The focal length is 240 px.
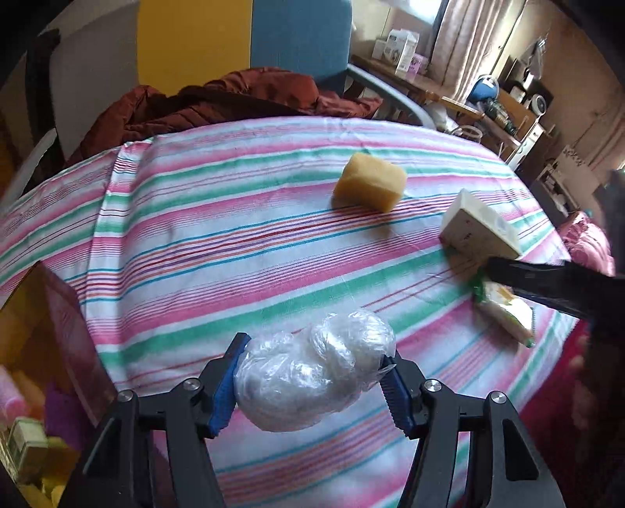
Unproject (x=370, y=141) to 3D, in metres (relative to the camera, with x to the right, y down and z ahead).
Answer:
(0.094, -0.207, 0.327)

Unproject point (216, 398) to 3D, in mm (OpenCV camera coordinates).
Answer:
(-32, 42, 68)

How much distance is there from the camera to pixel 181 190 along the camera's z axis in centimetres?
21.4

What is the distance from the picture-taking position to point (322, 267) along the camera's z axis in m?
0.200

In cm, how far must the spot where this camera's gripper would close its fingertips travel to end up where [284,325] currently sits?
4.4

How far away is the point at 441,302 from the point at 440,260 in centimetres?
5.2

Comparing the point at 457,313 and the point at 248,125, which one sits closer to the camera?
the point at 457,313

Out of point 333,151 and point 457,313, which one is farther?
point 333,151

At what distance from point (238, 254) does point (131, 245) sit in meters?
0.111

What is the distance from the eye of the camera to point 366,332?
9.1 cm

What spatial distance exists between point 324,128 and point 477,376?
379 mm

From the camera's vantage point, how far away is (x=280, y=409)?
0.078 meters

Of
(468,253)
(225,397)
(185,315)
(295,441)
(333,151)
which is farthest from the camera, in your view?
(333,151)

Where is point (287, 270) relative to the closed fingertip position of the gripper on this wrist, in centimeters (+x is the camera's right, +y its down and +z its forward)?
(-1.8, -3.7, 6.2)

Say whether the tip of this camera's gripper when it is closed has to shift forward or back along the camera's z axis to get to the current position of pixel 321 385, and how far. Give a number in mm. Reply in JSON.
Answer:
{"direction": "back", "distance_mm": 48}

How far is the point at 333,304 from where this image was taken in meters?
0.185

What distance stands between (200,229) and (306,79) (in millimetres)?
414

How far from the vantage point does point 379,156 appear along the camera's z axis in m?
0.308

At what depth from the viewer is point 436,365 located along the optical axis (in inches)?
6.73

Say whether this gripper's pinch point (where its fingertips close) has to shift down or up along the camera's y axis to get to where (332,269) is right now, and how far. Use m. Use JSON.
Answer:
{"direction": "up", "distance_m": 0.038}

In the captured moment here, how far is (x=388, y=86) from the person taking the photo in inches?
23.45

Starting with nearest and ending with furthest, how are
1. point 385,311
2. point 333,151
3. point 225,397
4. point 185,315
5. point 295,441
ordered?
point 225,397 < point 295,441 < point 185,315 < point 385,311 < point 333,151

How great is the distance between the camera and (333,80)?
0.691 metres

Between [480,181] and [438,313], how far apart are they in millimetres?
347

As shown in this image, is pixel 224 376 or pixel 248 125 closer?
pixel 224 376

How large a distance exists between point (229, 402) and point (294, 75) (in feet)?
1.770

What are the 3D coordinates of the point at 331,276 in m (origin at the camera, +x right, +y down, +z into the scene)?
(0.017, 0.002, 0.198)
